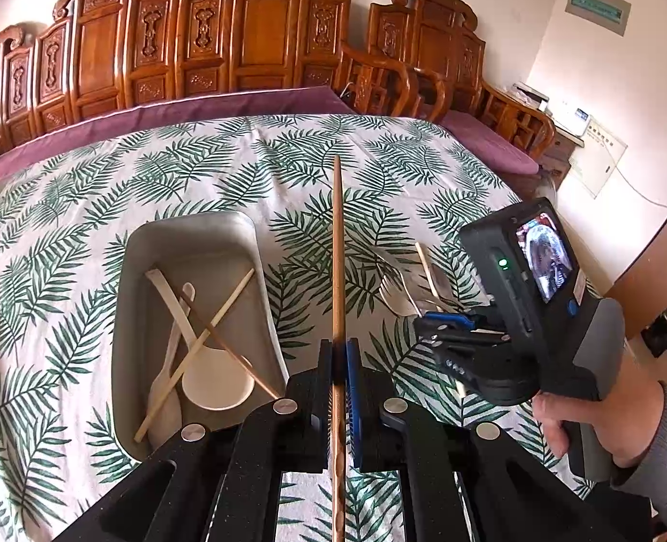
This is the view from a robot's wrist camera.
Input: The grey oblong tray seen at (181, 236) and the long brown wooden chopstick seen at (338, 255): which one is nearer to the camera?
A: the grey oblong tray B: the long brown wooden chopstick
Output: B
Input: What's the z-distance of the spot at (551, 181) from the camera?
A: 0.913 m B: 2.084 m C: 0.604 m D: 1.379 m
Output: D
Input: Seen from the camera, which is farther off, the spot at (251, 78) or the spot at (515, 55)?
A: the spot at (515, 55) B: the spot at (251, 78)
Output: A
